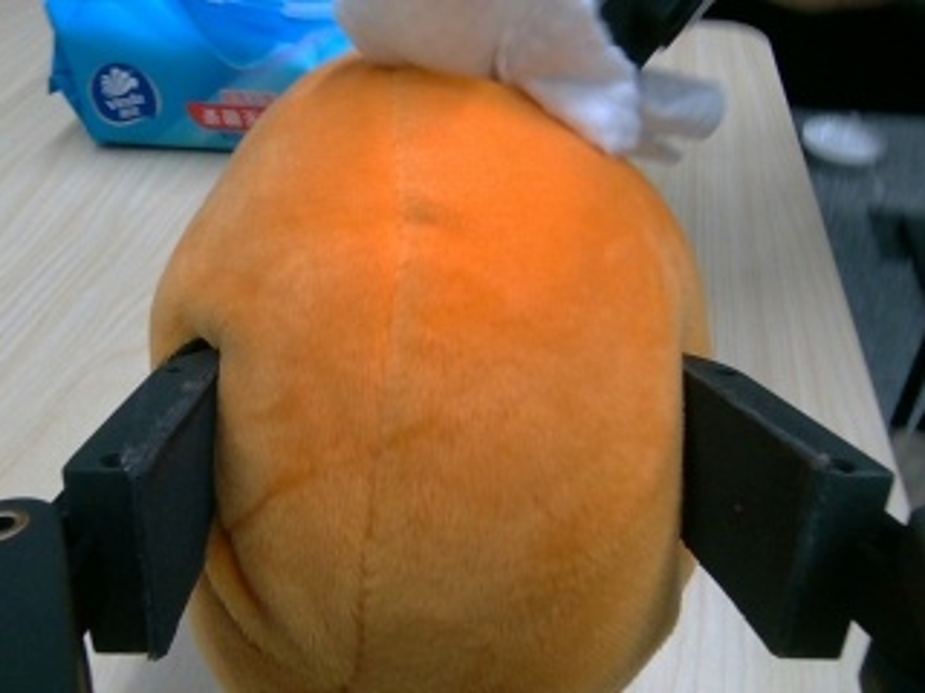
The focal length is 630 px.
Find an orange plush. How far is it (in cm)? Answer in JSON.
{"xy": [423, 376], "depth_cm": 6.9}
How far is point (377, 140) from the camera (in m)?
0.081
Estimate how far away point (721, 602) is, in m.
0.158
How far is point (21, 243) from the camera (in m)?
0.270
